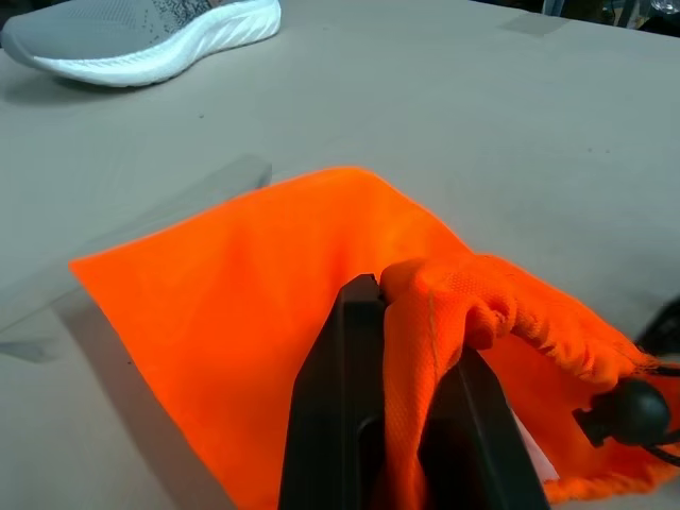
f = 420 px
1. What's the depth to pixel column 364, row 101, in mm? Use a full sentence.
Measured from the camera, pixel column 364, row 101 is 339 mm away.
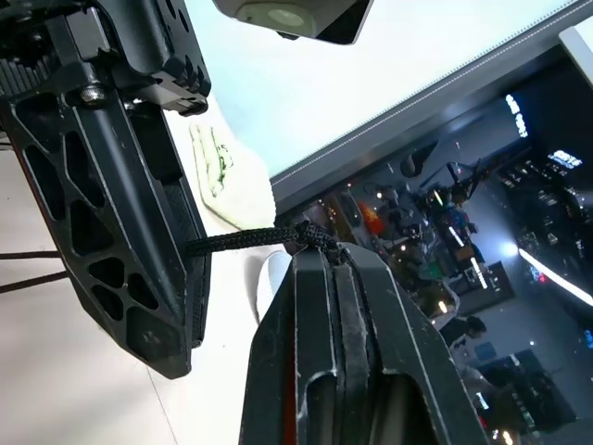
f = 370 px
2. What's the depth to pixel column 512, row 77, in mm? Use a full sentence.
Measured from the camera, pixel column 512, row 77 is 693 mm away.
